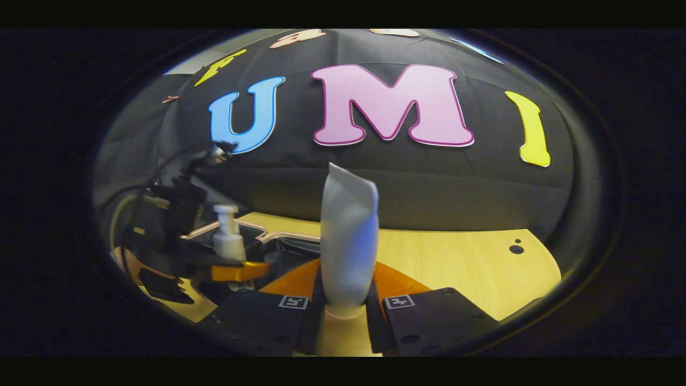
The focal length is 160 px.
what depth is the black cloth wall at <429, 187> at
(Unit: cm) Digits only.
38.4
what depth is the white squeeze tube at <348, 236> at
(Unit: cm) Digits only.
7.4
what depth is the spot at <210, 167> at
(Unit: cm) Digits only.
41.5
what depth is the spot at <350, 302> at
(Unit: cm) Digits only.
8.5
